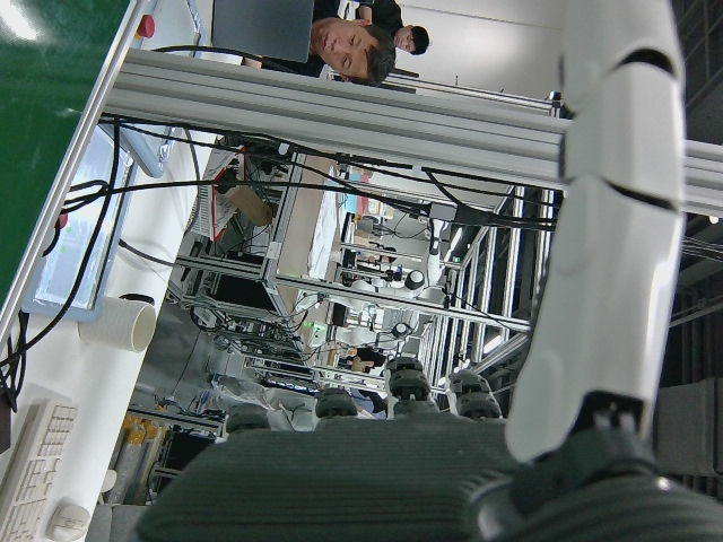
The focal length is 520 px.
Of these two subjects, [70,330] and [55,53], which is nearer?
[55,53]

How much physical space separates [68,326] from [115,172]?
1.244 feet

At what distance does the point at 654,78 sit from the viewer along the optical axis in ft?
0.253

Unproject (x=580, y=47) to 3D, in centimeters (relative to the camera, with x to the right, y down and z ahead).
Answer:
(3.5, -3.7, 8.5)

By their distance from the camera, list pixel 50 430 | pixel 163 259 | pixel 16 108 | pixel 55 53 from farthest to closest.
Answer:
pixel 163 259 → pixel 50 430 → pixel 55 53 → pixel 16 108

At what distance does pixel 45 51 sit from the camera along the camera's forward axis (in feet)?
0.918

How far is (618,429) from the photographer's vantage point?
0.226ft

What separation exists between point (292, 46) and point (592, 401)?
118.4 cm

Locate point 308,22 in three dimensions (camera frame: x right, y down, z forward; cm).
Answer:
(-11.4, -53.6, 110.9)

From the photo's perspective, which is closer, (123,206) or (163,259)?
(123,206)

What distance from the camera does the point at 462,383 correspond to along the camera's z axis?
20.7 cm

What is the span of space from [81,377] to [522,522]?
956 millimetres

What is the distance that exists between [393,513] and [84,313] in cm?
84.1

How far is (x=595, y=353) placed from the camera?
0.070 metres

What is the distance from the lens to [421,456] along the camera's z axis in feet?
0.302

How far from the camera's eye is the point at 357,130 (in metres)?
0.484

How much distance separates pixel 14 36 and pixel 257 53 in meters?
0.956

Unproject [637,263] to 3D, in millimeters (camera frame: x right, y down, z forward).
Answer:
(37, -2, 70)

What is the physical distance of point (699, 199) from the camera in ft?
1.541

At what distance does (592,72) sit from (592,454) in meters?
0.057

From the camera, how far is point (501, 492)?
0.079m

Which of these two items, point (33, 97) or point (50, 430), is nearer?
point (33, 97)

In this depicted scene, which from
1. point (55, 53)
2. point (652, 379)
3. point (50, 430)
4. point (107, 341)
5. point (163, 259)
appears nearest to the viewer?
point (652, 379)
